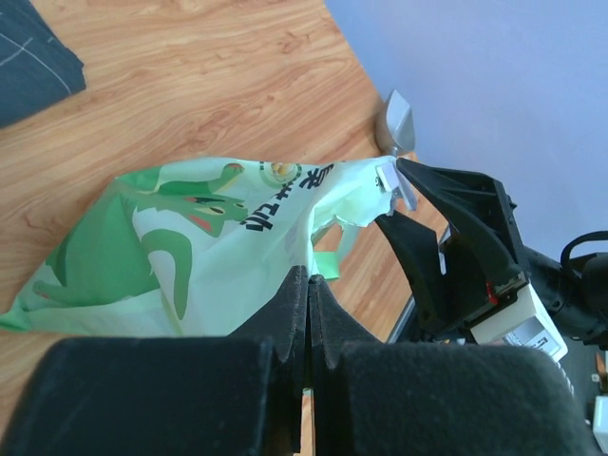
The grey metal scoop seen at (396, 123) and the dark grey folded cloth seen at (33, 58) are 53.5 centimetres apart.
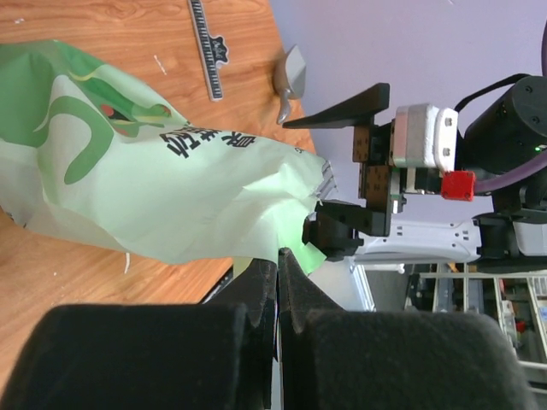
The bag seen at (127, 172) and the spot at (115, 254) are 22.6 centimetres apart.
